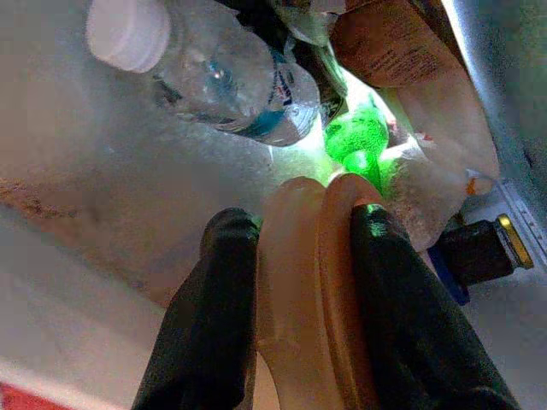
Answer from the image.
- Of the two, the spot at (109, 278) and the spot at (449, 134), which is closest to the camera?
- the spot at (109, 278)
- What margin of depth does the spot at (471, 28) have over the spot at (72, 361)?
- 173mm
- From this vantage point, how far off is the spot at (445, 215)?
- 359mm
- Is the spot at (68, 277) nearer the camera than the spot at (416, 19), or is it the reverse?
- the spot at (68, 277)
